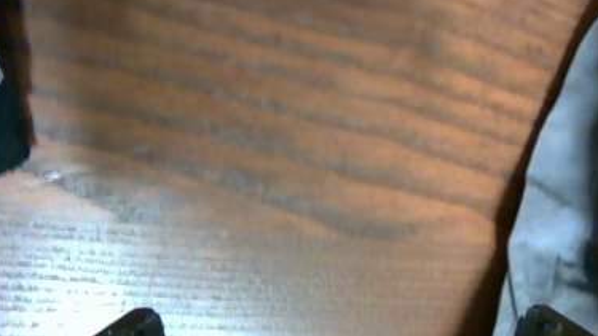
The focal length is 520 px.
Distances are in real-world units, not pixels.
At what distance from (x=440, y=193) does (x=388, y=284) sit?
0.131ft

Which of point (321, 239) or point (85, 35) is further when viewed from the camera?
point (321, 239)

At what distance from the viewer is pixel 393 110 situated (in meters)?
0.18

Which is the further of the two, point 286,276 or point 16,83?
point 286,276

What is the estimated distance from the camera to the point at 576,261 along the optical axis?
0.642 feet

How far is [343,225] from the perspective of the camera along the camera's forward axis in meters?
0.19

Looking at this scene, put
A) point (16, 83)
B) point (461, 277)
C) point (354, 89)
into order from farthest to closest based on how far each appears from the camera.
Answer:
point (461, 277) > point (354, 89) > point (16, 83)

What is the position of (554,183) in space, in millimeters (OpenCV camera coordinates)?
(100, 6, 195)

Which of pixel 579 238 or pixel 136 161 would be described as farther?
pixel 579 238

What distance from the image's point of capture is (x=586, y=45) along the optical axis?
19.4 cm

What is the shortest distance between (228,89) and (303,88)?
0.03 m

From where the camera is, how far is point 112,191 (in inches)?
6.45

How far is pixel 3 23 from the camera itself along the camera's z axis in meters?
0.15

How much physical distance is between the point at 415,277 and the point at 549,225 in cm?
5.6

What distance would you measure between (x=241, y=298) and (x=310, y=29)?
9.4cm

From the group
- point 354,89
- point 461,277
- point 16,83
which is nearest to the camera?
point 16,83

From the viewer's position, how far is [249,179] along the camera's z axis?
17.4 centimetres

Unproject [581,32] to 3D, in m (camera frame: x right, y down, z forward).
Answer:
(0.115, -0.055, 0.199)

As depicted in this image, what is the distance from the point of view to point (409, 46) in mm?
181

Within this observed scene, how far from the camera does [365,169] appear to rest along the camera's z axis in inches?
7.28

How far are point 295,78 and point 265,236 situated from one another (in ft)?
0.18

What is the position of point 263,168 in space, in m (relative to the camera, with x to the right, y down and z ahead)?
(-0.011, 0.000, 0.175)

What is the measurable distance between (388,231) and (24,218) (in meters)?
0.12
